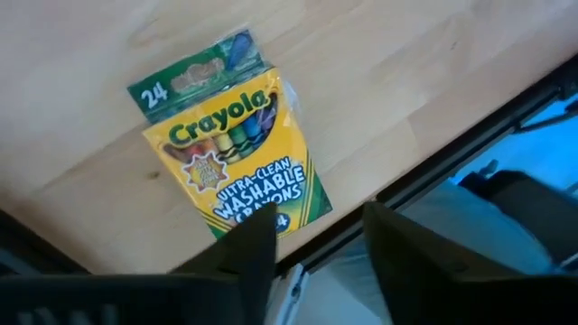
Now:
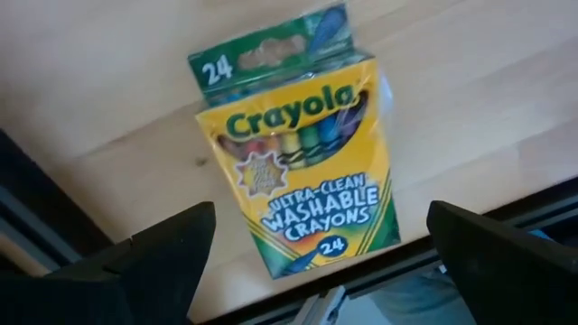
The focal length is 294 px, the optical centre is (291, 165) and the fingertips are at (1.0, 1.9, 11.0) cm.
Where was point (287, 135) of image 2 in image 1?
[220, 136]
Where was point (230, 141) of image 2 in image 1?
[175, 148]
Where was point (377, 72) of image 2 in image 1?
[279, 78]
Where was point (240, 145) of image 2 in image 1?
[184, 151]
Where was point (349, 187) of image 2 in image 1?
[278, 170]
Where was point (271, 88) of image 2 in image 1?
[200, 101]
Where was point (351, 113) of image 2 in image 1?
[266, 111]
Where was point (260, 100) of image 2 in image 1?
[193, 112]
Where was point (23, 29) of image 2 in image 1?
out of view
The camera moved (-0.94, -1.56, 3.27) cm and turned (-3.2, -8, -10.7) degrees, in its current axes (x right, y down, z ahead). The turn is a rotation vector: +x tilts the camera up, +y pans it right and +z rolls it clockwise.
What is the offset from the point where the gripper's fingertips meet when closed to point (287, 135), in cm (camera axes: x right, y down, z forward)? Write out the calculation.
Match in image 1: (220, 136)
Lens distortion: small
With the camera's turn undone = (220, 136) rotated by (3.2, 8, 10.7) degrees = (270, 111)
Parallax in y = 111 − 135 = -24 px
Pixels from centre = 111 − 165 = -54 px
Depth = (focal length × move down − pixels from centre × move ahead) / parallax = (294 × (-1.56) − (-54) × 3.27) / (-24) = (-458.64 − (-176.58)) / (-24) = -282.06 / (-24) = 11.8 cm
Right of the camera = (x − centre x) × depth / focal length = (287 − 291) × 11.8 / 294 = -0.2 cm
Down from the camera = (y − centre y) × depth / focal length = (135 − 165) × 11.8 / 294 = -1.2 cm
Offset = (right, down, depth) − fingertips = (-0.2, -1.2, 11.8) − (1.0, 1.9, 11.0) = (-1.2, -3.1, 0.8) cm
Between the fingers? no
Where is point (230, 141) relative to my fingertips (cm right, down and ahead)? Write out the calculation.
Match in image 1: (175, 148)
Lens distortion: small
With the camera's turn undone = (175, 148) rotated by (3.2, 8, 10.7) degrees = (226, 116)
Parallax in y = 116 − 141 = -25 px
Pixels from centre = 116 − 165 = -49 px
Depth = (focal length × move down − pixels from centre × move ahead) / parallax = (294 × (-1.56) − (-49) × 3.27) / (-25) = (-458.64 − (-160.23)) / (-25) = -298.41 / (-25) = 11.9 cm
Right of the camera = (x − centre x) × depth / focal length = (230 − 291) × 11.9 / 294 = -2.5 cm
Down from the camera = (y − centre y) × depth / focal length = (141 − 165) × 11.9 / 294 = -1.0 cm
Offset = (right, down, depth) − fingertips = (-2.5, -1.0, 11.9) − (1.0, 1.9, 11.0) = (-3.5, -2.9, 0.9) cm
Between the fingers? no
